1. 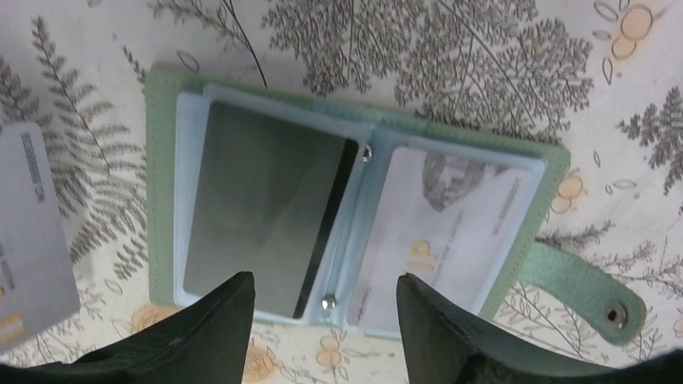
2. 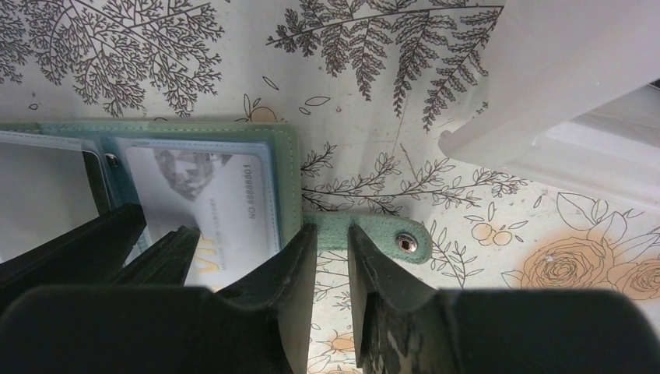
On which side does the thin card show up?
left
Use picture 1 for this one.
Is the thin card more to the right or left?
right
